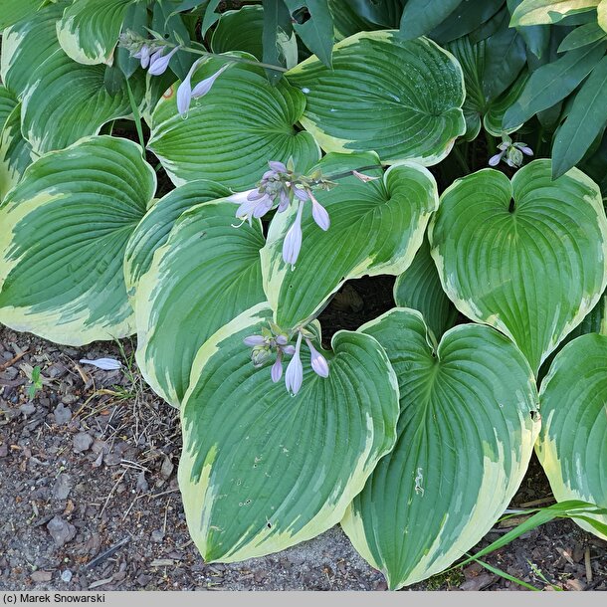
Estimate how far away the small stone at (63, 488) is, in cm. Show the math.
Opposite edges: (66, 473), (58, 500)
True size ≈ 2.7 cm
Size in pixels = √((66 − 58)² + (500 − 473)²) = 28 px
Focal length ≈ 1180 px
Distance = focal length × true size / size in pixels = 1180 × 2.7 / 28 = 113.8 cm
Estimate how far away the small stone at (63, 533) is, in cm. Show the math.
Opposite edges: (52, 517), (68, 541)
True size ≈ 2.8 cm
Size in pixels = √((68 − 52)² + (541 − 517)²) = 29 px
Distance = focal length × true size / size in pixels = 1180 × 2.8 / 29 = 113.9 cm
